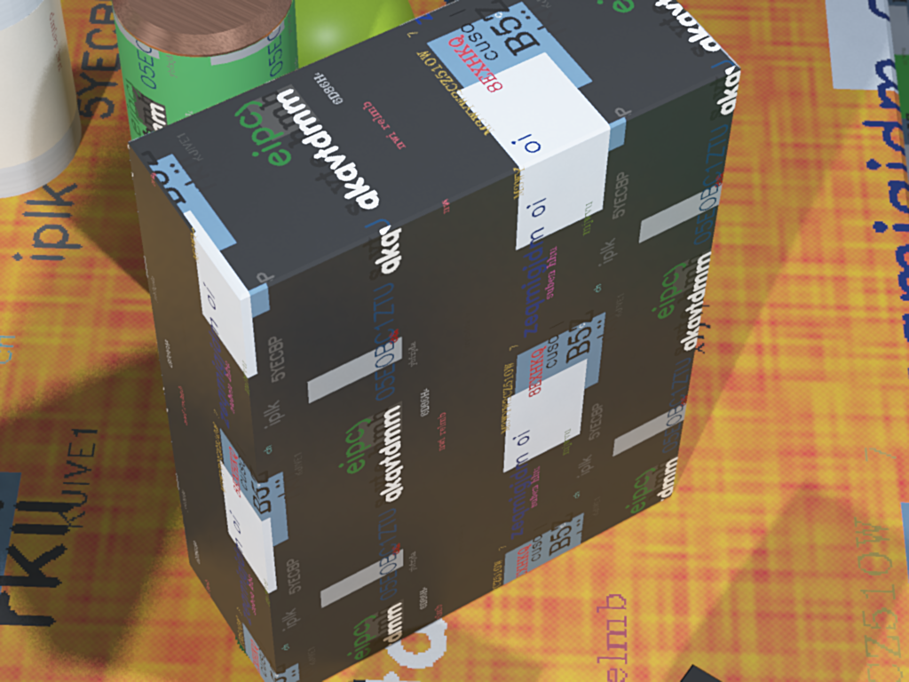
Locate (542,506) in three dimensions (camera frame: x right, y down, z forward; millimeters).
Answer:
(26, 49, 681)

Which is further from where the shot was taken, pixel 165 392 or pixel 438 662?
pixel 438 662

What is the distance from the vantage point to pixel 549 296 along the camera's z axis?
0.60 meters

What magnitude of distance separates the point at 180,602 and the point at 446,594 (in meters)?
0.08

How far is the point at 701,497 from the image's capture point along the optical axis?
28.55 inches

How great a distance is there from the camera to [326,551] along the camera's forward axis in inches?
24.79

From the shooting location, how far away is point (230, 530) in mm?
637

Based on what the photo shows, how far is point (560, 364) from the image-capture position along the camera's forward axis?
62.7 centimetres

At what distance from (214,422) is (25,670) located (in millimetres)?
132

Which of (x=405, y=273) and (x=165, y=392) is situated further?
(x=165, y=392)

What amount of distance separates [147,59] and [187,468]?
118 millimetres

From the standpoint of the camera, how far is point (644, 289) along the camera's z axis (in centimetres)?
62.3

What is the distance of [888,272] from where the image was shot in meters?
0.78

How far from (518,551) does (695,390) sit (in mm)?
94

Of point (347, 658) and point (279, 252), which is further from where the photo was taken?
point (347, 658)

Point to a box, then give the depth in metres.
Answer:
(430,310), 0.572 metres

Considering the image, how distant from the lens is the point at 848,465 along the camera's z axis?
733mm

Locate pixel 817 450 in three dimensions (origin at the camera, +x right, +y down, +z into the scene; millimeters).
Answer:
(115, 35, 737)
